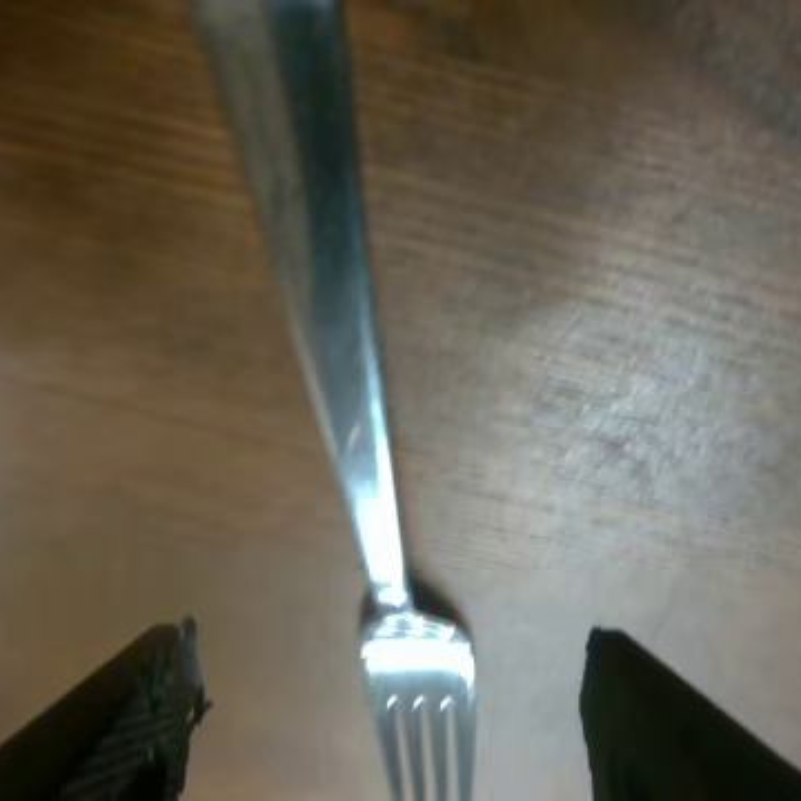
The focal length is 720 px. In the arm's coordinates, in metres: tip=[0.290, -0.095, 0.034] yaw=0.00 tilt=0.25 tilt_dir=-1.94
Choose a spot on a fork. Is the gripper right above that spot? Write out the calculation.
Fork: pixel (277, 43)
Going straight down, the gripper lands at: (405, 434)
Offset right in the image ~ -0.018 m
Offset up in the image ~ 0.066 m
Image right, in the arm's axes = (cos(yaw), sin(yaw)) = (cos(0.00), sin(0.00)) = (1.000, 0.000)
Image up, in the arm's axes = (-sin(yaw), cos(yaw)) = (0.000, 1.000)
Move = offset right * image right + offset up * image up = -0.018 * (1.000, 0.000) + 0.066 * (0.000, 1.000) = (-0.018, 0.066) m
Goal = tip + move = (0.290, -0.095) + (-0.018, 0.066) = (0.272, -0.029) m
Length of the move = sqrt((-0.018)**2 + 0.066**2) = 0.068 m
Lined up (within 0.02 m)? 0.068 >= 0.02, so no
